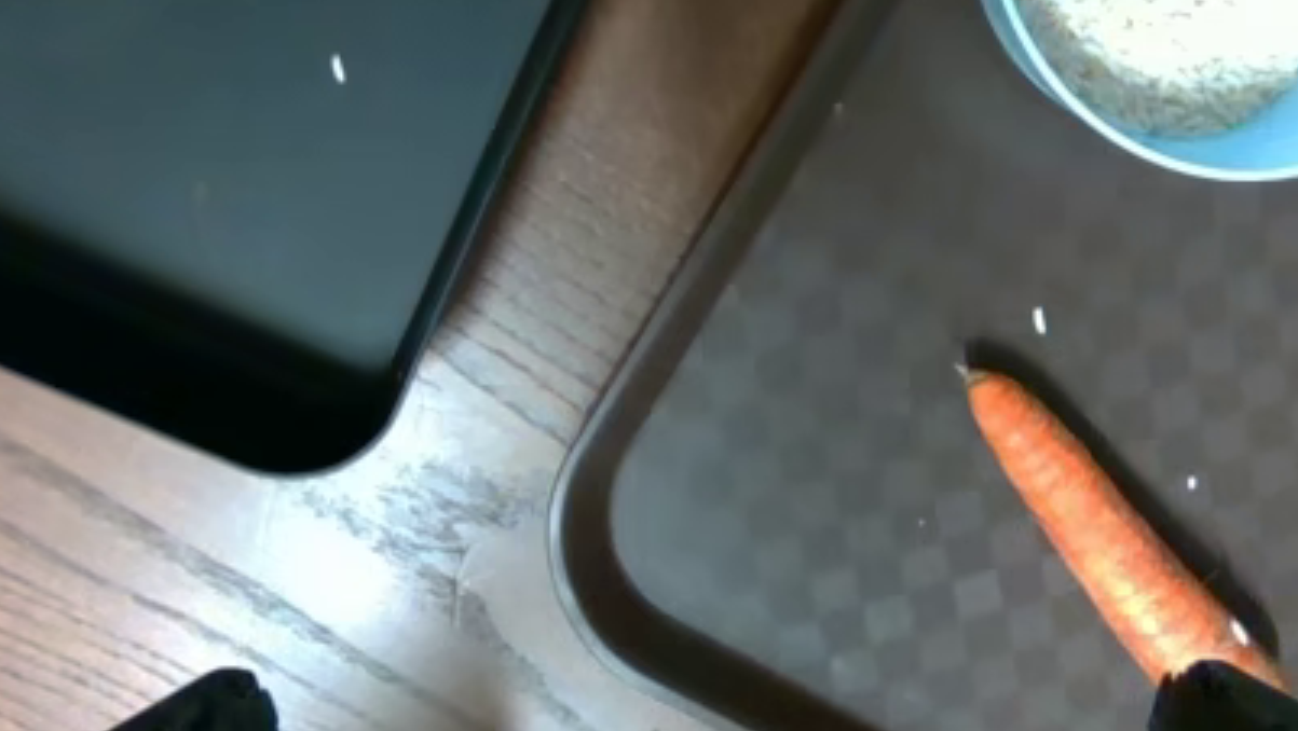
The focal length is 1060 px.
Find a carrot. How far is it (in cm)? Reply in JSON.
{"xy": [1173, 625], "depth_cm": 26.5}
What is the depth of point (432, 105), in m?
0.253
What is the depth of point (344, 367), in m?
0.264
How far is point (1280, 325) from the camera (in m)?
0.276
